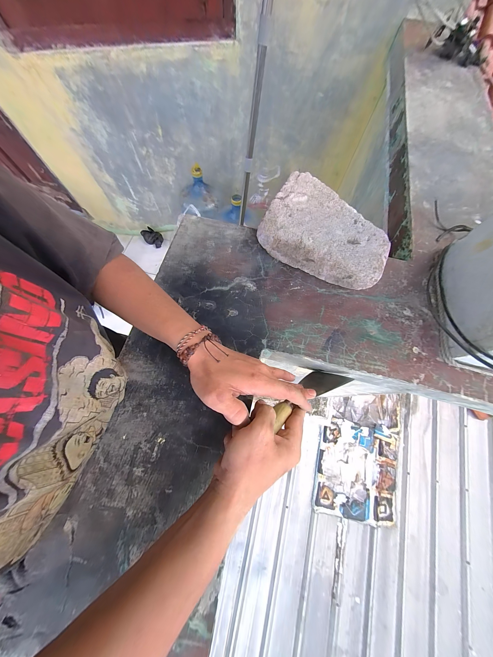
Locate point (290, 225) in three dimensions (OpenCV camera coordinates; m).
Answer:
(0.065, -0.150, 0.303)

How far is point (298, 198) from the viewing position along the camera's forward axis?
1.054 ft

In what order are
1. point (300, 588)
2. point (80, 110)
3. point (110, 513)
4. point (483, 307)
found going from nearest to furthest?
1. point (110, 513)
2. point (483, 307)
3. point (80, 110)
4. point (300, 588)

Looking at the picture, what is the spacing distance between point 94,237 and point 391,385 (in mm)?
465

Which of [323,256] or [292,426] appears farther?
[323,256]

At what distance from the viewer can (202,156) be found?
118.8cm

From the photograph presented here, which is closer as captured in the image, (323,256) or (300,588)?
(323,256)

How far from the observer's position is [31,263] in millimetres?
178

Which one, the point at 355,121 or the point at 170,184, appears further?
the point at 170,184

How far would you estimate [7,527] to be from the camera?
0.544ft

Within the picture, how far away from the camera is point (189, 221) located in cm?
39.2

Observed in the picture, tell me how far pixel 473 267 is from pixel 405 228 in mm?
169

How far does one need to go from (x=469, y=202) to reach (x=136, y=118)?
1380mm

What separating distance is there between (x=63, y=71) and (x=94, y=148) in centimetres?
26.4

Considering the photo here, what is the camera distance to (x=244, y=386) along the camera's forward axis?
22.0 centimetres

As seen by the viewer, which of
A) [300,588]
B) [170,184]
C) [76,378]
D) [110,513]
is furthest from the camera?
[300,588]

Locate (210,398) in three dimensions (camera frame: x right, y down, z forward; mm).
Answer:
(-34, 68, 199)

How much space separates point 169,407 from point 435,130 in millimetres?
884

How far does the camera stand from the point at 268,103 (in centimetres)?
106.6

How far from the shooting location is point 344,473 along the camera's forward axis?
189.2 centimetres

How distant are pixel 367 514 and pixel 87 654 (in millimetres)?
2502

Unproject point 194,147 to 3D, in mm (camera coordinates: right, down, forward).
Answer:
(-285, -997, 1144)

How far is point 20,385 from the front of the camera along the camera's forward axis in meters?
0.156
